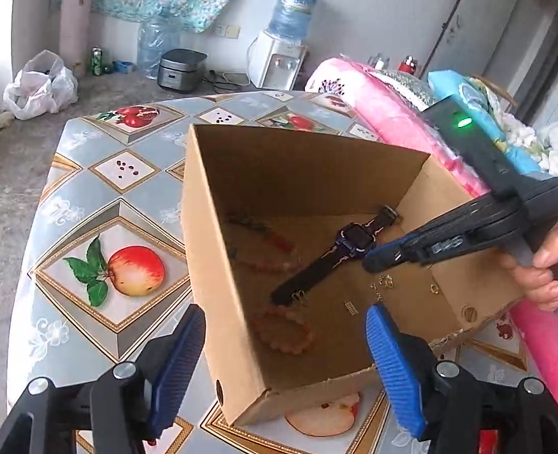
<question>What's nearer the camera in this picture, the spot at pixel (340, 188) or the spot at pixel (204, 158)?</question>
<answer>spot at pixel (204, 158)</answer>
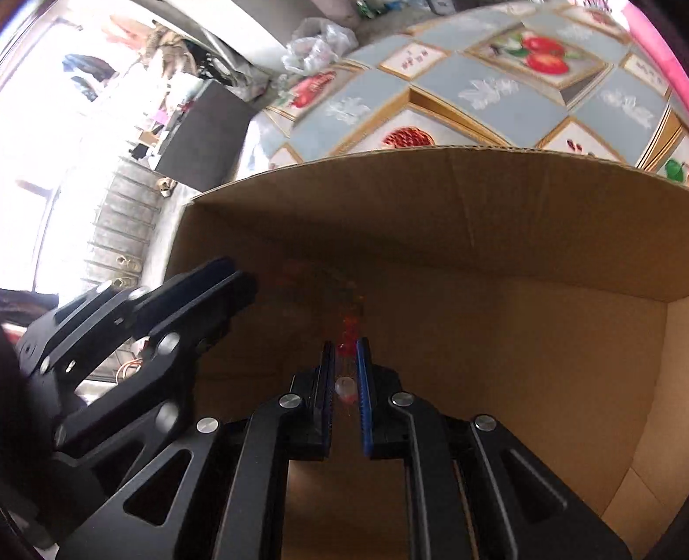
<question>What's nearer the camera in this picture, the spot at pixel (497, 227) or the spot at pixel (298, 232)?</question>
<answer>spot at pixel (497, 227)</answer>
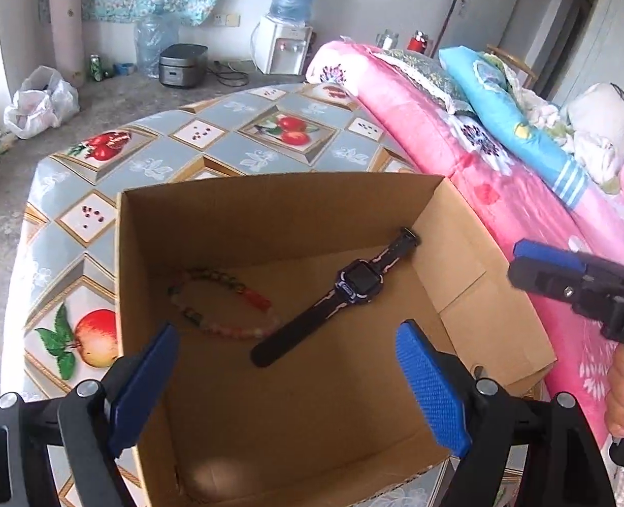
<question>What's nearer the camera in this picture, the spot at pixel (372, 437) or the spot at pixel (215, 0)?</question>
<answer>spot at pixel (372, 437)</answer>
